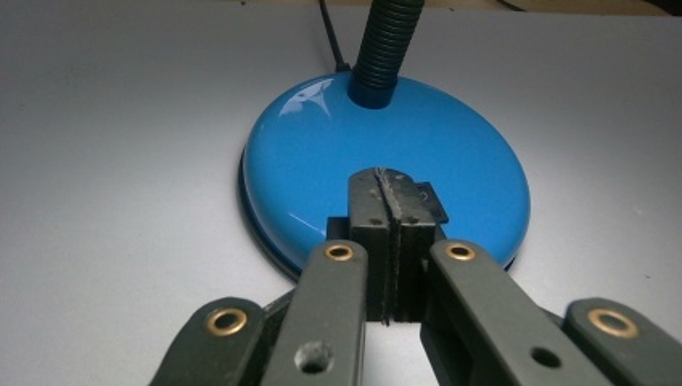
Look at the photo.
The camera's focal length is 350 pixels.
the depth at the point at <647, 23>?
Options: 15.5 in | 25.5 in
15.5 in
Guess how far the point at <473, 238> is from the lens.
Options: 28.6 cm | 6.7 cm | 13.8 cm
13.8 cm
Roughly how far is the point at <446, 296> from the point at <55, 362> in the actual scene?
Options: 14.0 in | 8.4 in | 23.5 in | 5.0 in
5.0 in
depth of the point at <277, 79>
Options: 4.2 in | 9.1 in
9.1 in
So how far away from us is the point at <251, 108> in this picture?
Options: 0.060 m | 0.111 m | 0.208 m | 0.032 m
0.208 m
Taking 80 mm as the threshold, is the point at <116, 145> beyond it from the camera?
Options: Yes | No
Yes
